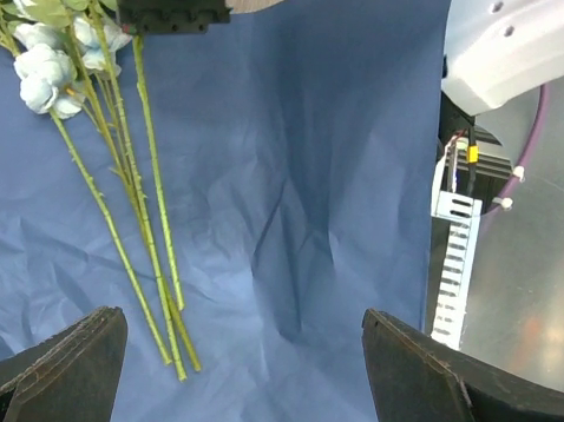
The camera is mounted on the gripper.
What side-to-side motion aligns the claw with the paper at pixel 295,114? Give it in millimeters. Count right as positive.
40
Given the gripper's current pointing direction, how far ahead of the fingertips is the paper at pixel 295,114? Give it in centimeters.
25.6
